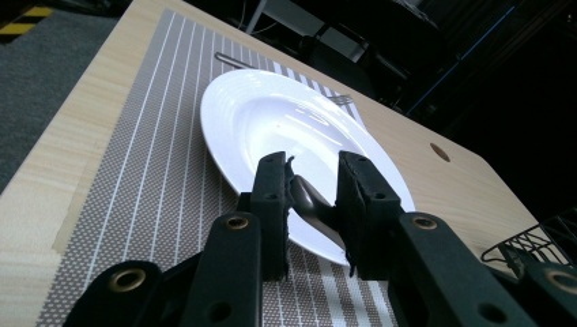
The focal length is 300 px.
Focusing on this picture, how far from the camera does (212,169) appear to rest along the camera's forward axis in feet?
0.73

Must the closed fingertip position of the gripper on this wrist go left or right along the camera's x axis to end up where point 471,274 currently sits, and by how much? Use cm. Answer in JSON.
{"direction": "right", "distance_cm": 2.4}

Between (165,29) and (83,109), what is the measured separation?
0.17 m

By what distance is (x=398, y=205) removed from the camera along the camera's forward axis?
0.07m

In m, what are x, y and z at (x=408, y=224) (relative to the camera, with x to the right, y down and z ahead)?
(0.028, 0.014, 0.069)

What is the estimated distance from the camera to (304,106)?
0.31 m

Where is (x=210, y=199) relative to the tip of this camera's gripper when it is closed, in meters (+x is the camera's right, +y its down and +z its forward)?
(-0.063, 0.017, 0.089)

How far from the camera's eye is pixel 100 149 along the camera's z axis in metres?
0.18

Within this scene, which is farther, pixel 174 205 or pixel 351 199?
pixel 174 205

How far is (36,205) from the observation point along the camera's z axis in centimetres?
14.4

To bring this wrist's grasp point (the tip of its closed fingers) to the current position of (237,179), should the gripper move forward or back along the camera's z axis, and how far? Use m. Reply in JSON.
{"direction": "forward", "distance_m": 0.065}

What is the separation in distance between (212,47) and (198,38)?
0.02 meters

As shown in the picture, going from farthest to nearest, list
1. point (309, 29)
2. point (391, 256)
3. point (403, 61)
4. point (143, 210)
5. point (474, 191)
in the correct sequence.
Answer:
point (309, 29), point (403, 61), point (474, 191), point (143, 210), point (391, 256)

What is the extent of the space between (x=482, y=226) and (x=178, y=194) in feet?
1.43

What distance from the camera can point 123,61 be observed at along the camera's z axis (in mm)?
249

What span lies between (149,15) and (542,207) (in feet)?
5.14

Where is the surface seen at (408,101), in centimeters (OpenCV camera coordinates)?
(103.2, -53.4, 252.9)

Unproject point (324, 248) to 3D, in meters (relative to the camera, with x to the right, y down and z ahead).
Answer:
(0.022, 0.051, 0.178)

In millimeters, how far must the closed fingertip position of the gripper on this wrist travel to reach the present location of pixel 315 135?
208

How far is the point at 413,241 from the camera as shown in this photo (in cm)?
6.3

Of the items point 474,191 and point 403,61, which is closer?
point 474,191

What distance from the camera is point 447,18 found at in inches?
83.82

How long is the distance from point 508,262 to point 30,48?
4.767ft

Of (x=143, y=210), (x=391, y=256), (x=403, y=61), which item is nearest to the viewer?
(x=391, y=256)

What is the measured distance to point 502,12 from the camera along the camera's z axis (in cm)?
196.0

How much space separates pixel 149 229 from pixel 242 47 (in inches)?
12.12

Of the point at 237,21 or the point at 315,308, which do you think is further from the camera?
the point at 237,21
